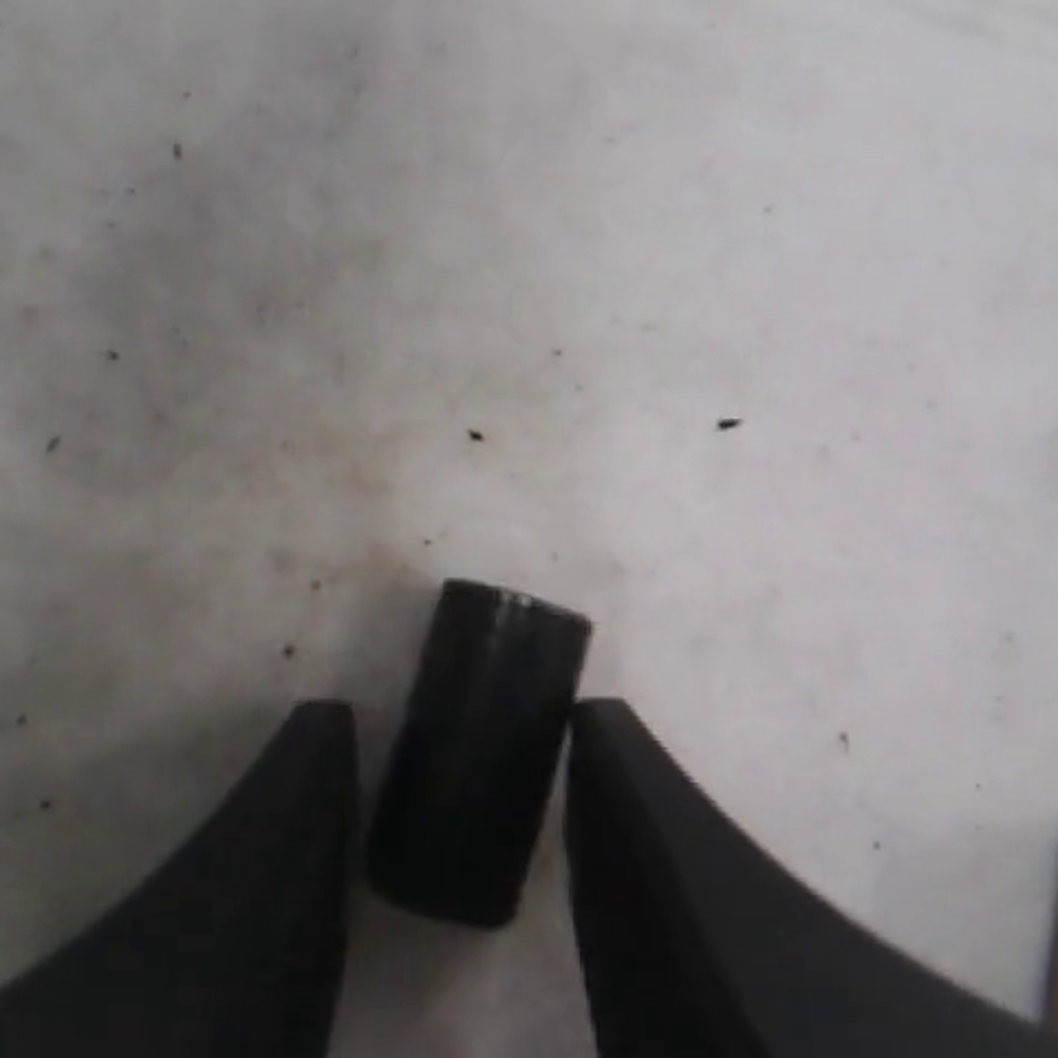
Query: Jaw opening for the black sleeve at <483, 776>? Measure in centimetres.
Result: The black sleeve at <483, 776> is roughly 1.7 centimeters across.
Query: How long do you think the black sleeve at <483, 776> is? Measure in centimetres.
Result: The longest visible dimension of the black sleeve at <483, 776> is 3.4 centimeters.
